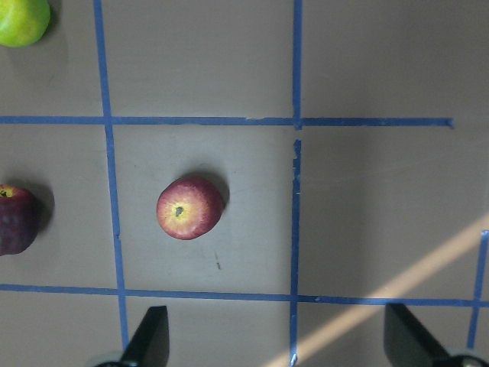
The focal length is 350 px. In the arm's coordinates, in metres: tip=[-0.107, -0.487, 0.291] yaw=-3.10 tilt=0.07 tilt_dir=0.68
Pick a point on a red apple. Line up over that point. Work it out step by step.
Red apple: pixel (191, 204)
Going straight down, the gripper lands at: (270, 193)
Gap right in the image ≈ -0.091 m
Gap up in the image ≈ -0.001 m
Image right, in the arm's axes = (cos(yaw), sin(yaw)) = (cos(-3.10), sin(-3.10)) = (-0.999, -0.042)
Image up, in the arm's axes = (-sin(yaw), cos(yaw)) = (0.042, -0.999)
Move = gap right · image right + gap up · image up = -0.091 · (-0.999, -0.042) + (-0.001) · (0.042, -0.999) = (0.091, 0.005) m
Goal = tip + move = (-0.107, -0.487) + (0.091, 0.005) = (-0.016, -0.482) m
Distance to move = √(0.091² + 0.005²) = 0.091 m
Already lined up (within 0.02 m)? 0.091 ≥ 0.02, so no
